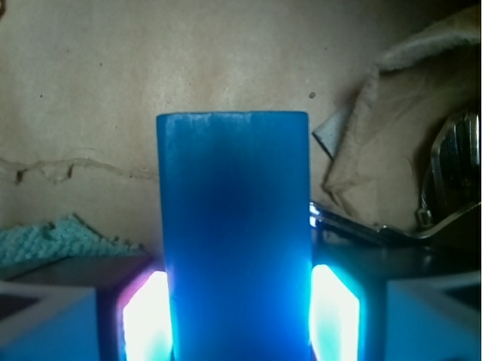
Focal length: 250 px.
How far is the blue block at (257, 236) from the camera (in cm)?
4.9
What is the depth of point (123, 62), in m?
0.059
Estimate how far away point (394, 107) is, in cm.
5.8
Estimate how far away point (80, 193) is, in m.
0.061
